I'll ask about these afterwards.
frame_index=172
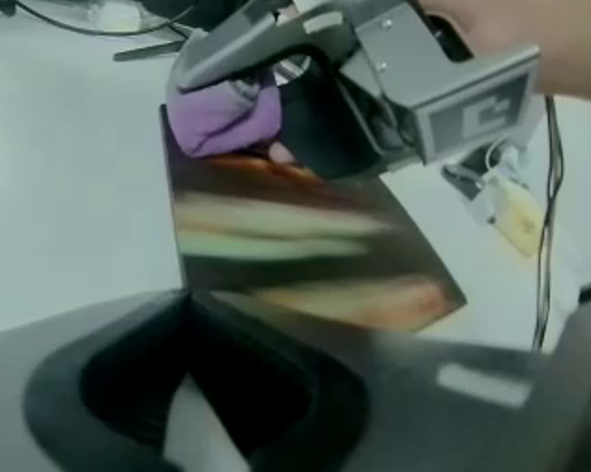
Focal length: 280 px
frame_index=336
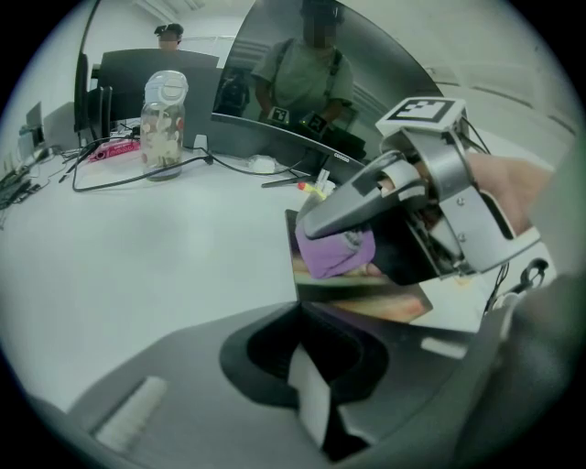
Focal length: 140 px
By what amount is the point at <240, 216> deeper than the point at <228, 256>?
2.1 inches

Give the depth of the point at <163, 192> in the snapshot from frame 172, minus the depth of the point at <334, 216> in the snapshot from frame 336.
1.4 inches

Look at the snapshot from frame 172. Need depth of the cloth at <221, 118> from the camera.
6.1 inches

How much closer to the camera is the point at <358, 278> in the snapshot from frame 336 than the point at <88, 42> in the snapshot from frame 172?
1.1 inches

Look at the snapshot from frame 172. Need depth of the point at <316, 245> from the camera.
7.4 inches

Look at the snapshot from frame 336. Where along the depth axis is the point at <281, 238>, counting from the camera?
6.9 inches

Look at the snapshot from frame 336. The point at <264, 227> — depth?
7.1 inches

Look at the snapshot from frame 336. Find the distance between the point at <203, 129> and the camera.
11.5 inches

